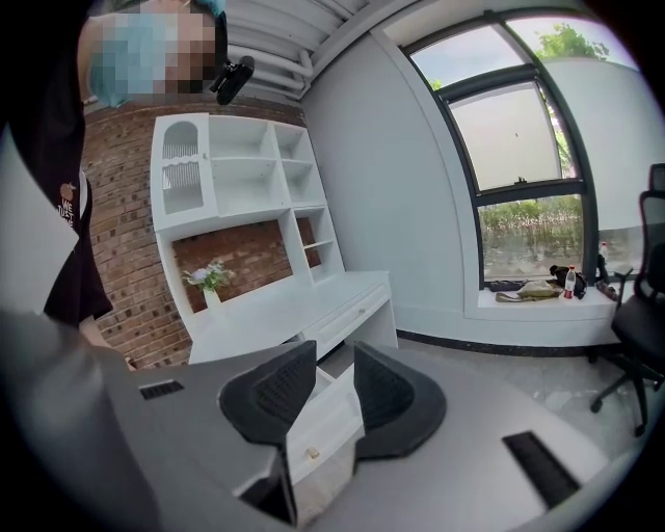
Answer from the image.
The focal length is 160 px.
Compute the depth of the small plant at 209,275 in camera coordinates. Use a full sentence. From the lens, the small plant at 209,275 is about 0.677 meters away.
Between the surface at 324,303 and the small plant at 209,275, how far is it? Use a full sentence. A straight line from the small plant at 209,275 to the surface at 324,303 would be 0.606 meters long.
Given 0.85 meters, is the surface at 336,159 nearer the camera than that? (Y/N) N
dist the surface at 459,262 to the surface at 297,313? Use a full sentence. distance from the surface at 459,262 to the surface at 297,313 is roughly 1.005 meters
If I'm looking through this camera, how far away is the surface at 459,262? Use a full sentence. The surface at 459,262 sits 0.846 meters from the camera.
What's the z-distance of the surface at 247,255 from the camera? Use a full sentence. Relative to the camera, the surface at 247,255 sits at a depth of 1.014 meters.
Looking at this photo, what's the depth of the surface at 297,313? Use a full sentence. The depth at the surface at 297,313 is 0.663 meters.
